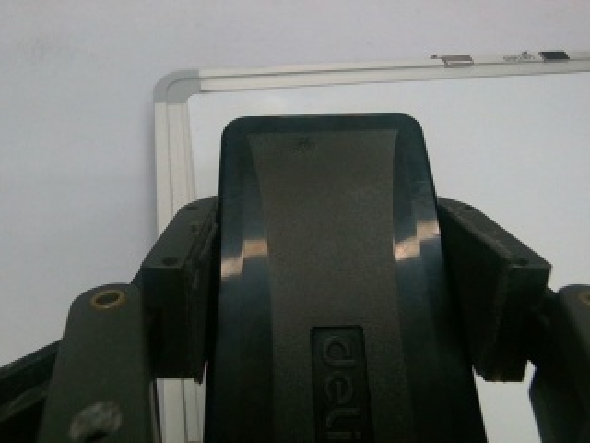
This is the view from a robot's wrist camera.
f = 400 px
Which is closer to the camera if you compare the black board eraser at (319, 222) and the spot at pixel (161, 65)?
black board eraser at (319, 222)
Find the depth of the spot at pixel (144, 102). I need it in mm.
221
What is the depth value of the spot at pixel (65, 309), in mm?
156
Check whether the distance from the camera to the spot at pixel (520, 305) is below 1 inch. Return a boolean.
False
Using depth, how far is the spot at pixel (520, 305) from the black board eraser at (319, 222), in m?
0.040
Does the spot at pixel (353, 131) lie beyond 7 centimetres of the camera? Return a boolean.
True
